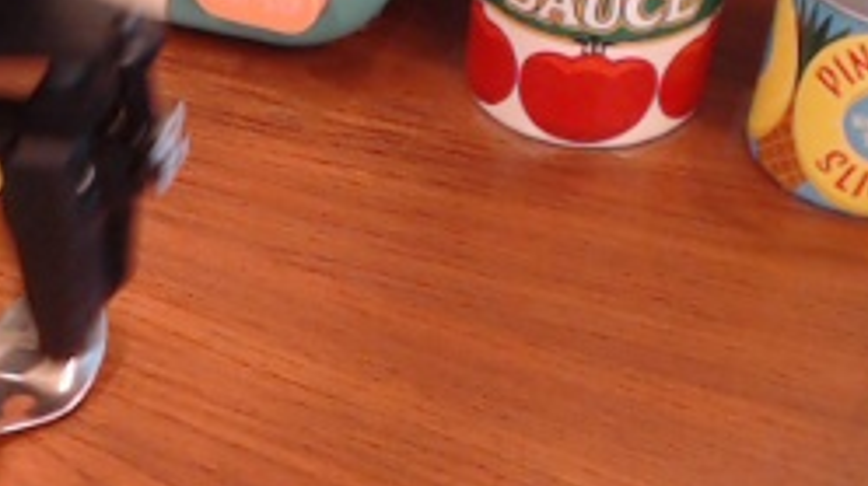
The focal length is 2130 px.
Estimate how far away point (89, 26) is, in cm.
34.0
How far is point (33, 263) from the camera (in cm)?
36.4
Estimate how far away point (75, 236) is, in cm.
35.5
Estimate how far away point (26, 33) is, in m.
0.341
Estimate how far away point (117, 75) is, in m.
0.342
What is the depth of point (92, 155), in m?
0.350
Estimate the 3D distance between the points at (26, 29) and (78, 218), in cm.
3.2
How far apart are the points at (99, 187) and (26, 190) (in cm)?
1.3
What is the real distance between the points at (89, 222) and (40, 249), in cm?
1.2
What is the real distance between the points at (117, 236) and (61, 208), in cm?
3.5
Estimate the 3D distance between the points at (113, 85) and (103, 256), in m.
0.047
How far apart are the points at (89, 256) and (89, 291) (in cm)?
0.9
